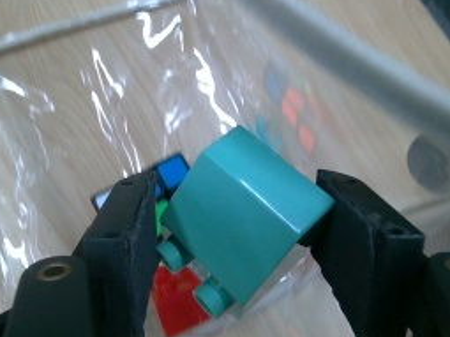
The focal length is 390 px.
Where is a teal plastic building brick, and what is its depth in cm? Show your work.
Pixel: (247, 205)
Opposite edges: (184, 182), (278, 262)
Apparent size = sqrt((278 - 184)**2 + (262 - 182)**2) = 123 px
True size ~ 2.8 cm
Depth = focal length * true size / apparent size = 390 * 2.8 / 123 = 8.9 cm
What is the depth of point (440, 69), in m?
0.329
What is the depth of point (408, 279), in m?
0.070
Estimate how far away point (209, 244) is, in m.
0.089
